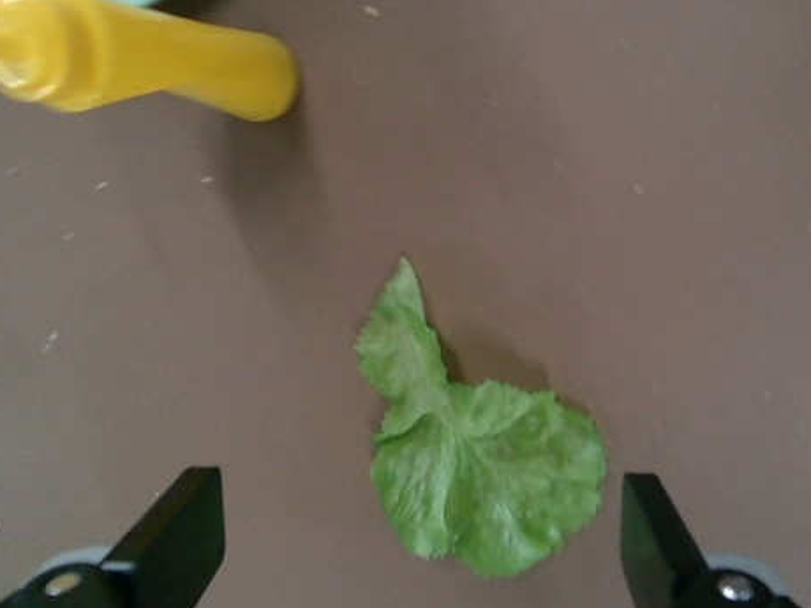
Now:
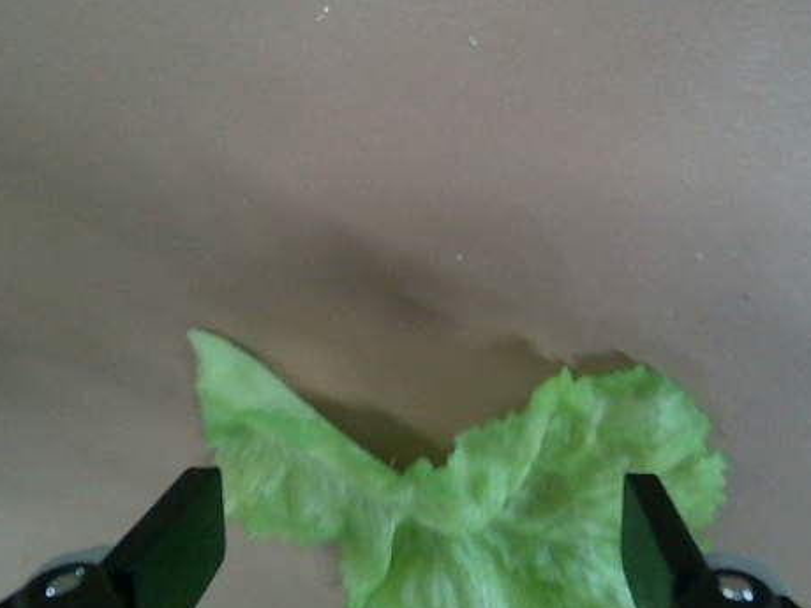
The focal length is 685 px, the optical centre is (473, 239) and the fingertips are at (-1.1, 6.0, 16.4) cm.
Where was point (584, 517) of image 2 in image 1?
[514, 475]
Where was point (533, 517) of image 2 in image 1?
[489, 457]
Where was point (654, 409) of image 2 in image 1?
[583, 445]
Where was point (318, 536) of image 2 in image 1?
[386, 391]
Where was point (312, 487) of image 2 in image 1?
[402, 365]
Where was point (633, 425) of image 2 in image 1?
[568, 444]
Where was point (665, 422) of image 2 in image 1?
[584, 454]
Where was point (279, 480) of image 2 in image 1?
[389, 351]
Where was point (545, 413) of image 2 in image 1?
[531, 405]
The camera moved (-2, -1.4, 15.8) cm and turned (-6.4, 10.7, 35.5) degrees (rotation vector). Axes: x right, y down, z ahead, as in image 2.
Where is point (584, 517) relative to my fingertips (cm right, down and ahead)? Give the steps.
Match in image 1: (514, 475)
Lens distortion: small
With the camera's turn undone = (514, 475) rotated by (6.4, -10.7, -35.5) degrees = (497, 368)
Parallax in y = 368 − 517 = -149 px
Pixels from centre = 368 − 239 = 129 px
Depth = (focal length × move down − pixels from centre × move ahead) ÷ parallax = (685 × (-1.4) − 129 × 15.8) ÷ (-149) = (-959 − 2038.2) ÷ (-149) = -2997.2 ÷ (-149) = 20.1 cm
Right of the camera = (x − centre x) × depth ÷ focal length = (584 − 473) × 20.1 ÷ 685 = 3.3 cm
Down from the camera = (y − centre y) × depth ÷ focal length = (517 − 239) × 20.1 ÷ 685 = 8.2 cm
From the fingertips = (right, down, depth) − fingertips = (3.3, 8.2, 20.1) − (-1.1, 6.0, 16.4) = (4.4, 2.2, 3.7) cm
Would the fingertips close on that exact spot? no
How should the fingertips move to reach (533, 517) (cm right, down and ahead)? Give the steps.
Match in image 1: (489, 457)
Lens distortion: small
With the camera's turn undone = (489, 457) rotated by (6.4, -10.7, -35.5) degrees = (468, 369)
Parallax in y = 369 − 517 = -148 px
Pixels from centre = 369 − 239 = 130 px
Depth = (focal length × move down − pixels from centre × move ahead) ÷ parallax = (685 × (-1.4) − 130 × 15.8) ÷ (-148) = (-959 − 2054) ÷ (-148) = -3013 ÷ (-148) = 20.4 cm
Right of the camera = (x − centre x) × depth ÷ focal length = (533 − 473) × 20.4 ÷ 685 = 1.8 cm
Down from the camera = (y − centre y) × depth ÷ focal length = (517 − 239) × 20.4 ÷ 685 = 8.3 cm
From the fingertips = (right, down, depth) − fingertips = (1.8, 8.3, 20.4) − (-1.1, 6.0, 16.4) = (2.9, 2.3, 4.0) cm
Would the fingertips close on that exact spot? no
